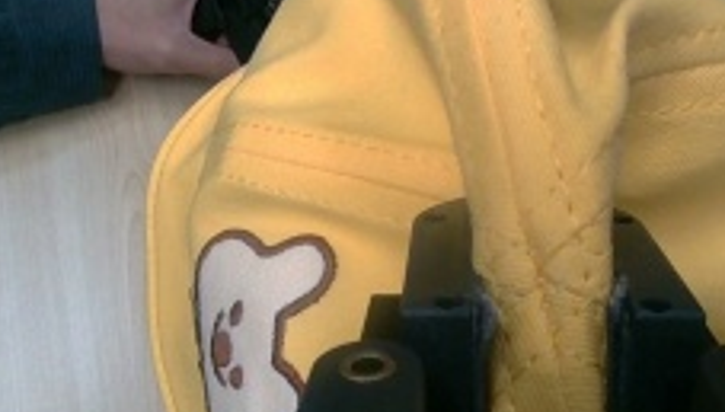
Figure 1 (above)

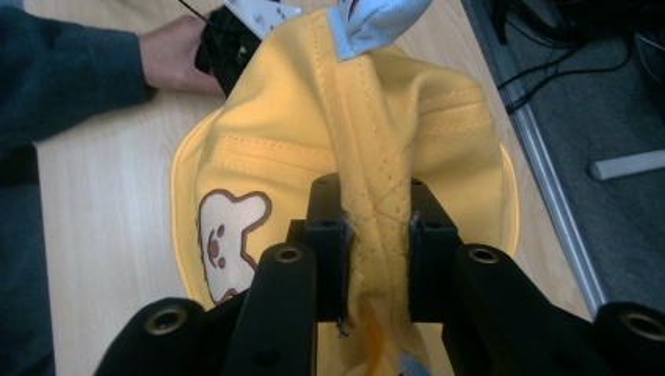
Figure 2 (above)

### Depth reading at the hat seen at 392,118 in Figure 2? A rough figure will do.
Its depth is about 9 cm.

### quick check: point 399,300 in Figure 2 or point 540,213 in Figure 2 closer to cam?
point 399,300 in Figure 2

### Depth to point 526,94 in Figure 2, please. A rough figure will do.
Roughly 133 cm.

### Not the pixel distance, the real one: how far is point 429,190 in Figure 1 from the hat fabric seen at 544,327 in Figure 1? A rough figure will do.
It comes to 5 cm.

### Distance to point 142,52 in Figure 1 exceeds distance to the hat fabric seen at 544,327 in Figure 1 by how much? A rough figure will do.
About 37 cm further away.

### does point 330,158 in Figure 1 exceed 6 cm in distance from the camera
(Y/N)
Y

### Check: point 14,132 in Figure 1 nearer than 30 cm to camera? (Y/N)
N

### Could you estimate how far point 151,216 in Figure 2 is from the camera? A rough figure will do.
Its depth is about 37 cm.

